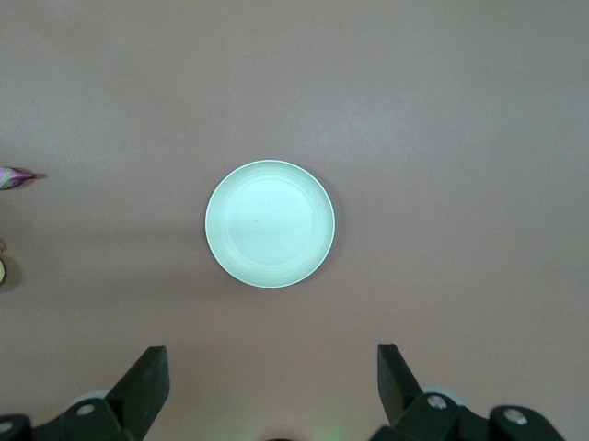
What's the distance from my viewpoint to the spot at pixel (x=364, y=322)? Report lengths in centimetres. Reply in plain English.

As far as I can tell, the spot at pixel (x=364, y=322) is 66.7 centimetres from the camera.

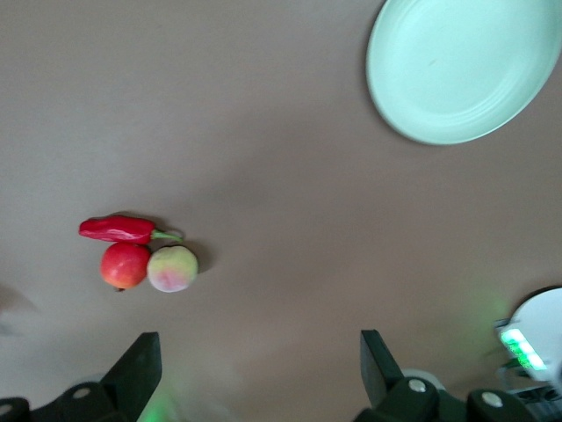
What's the distance from my viewpoint to the spot at pixel (x=46, y=275)? Report lengths in centimetres. Reply in plain English.

As far as I can tell, the spot at pixel (x=46, y=275) is 63.3 centimetres from the camera.

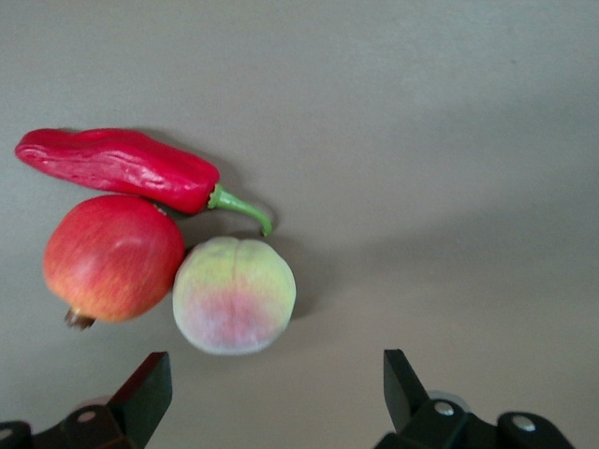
What's the distance from my viewpoint to the spot at pixel (x=498, y=314)? Report lengths in centimetres. Reply in plain English.

As far as I can tell, the spot at pixel (x=498, y=314) is 27.6 centimetres from the camera.

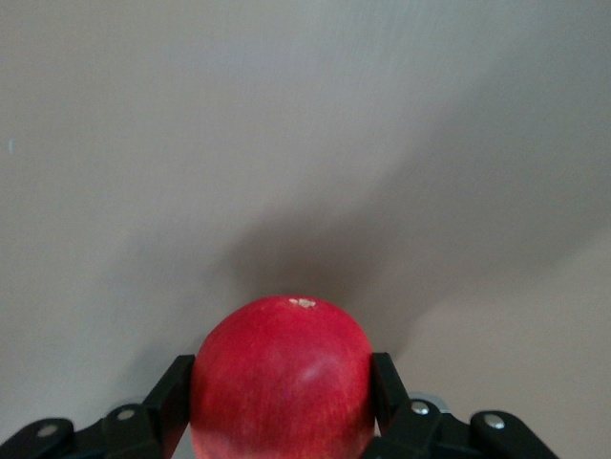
What's the distance from my viewpoint to the spot at pixel (x=180, y=224)? Report lengths in centimetres. Reply in plain English.

As far as I can tell, the spot at pixel (x=180, y=224) is 17.7 centimetres from the camera.

